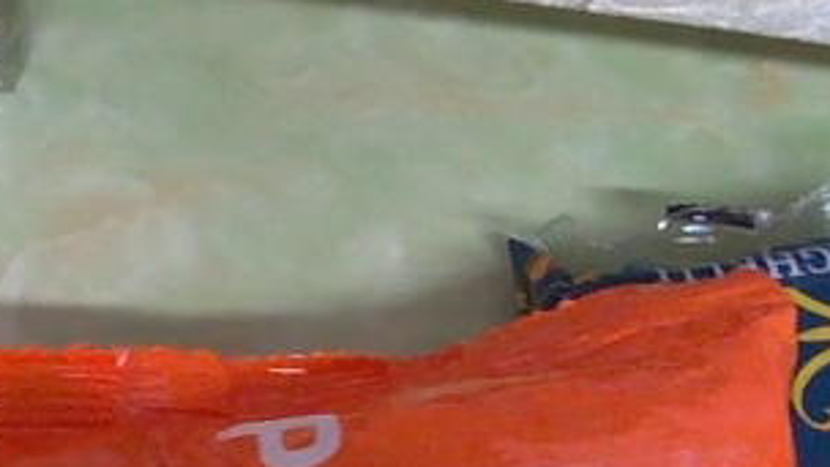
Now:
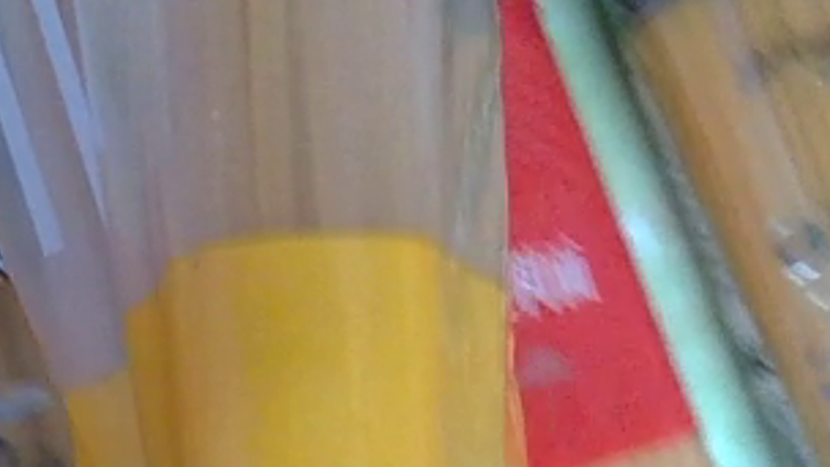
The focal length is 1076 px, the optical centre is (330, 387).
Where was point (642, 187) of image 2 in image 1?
out of view
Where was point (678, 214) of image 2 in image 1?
out of view
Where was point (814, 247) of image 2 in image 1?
out of view
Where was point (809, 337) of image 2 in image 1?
out of view
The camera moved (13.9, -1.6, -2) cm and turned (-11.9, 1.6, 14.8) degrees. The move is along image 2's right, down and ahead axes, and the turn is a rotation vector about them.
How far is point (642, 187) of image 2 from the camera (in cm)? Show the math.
Match in image 1: out of view, so can't triangulate
Depth: about 23.2 cm
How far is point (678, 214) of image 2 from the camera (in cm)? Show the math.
Match in image 1: out of view, so can't triangulate
Depth: about 23.2 cm
